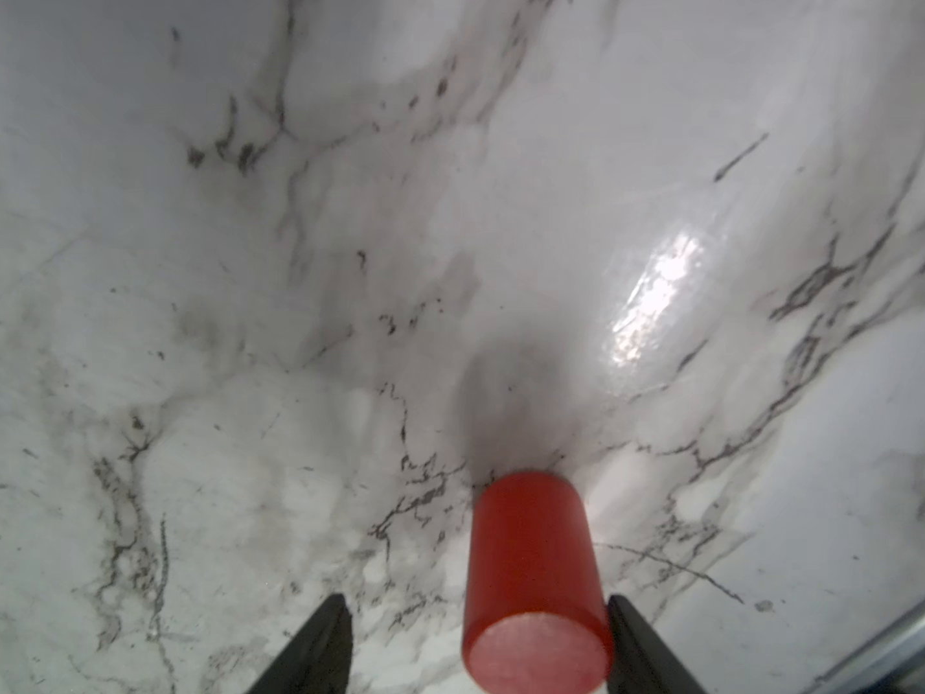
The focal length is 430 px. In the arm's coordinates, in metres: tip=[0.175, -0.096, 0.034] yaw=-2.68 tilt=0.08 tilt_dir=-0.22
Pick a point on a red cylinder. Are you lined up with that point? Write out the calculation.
Red cylinder: pixel (534, 591)
Going straight down, the gripper lands at: (474, 622)
Gap right in the picture ≈ 0.012 m
Gap up in the picture ≈ 0.017 m
Picture right, in the arm's axes = (cos(yaw), sin(yaw)) = (cos(-2.68), sin(-2.68)) = (-0.895, -0.445)
Picture up, in the arm's axes = (-sin(yaw), cos(yaw)) = (0.445, -0.895)
Move = gap right × picture right + gap up × picture up = 0.012 × (-0.895, -0.445) + 0.017 × (0.445, -0.895) = (-0.003, -0.021) m
Goal = tip + move = (0.175, -0.096) + (-0.003, -0.021) = (0.172, -0.117) m
Length of the move = √((-0.003)² + (-0.021)²) = 0.021 m
Lined up (within 0.02 m)? 0.021 ≥ 0.02, so no
